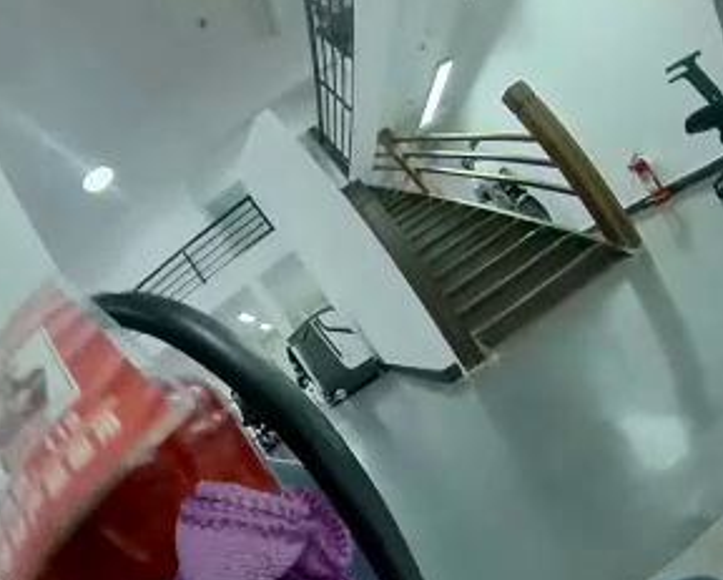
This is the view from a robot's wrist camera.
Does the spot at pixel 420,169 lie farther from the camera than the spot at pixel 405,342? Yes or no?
yes

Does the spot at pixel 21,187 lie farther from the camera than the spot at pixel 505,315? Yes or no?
yes

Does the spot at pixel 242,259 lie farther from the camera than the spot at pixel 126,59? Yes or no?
yes

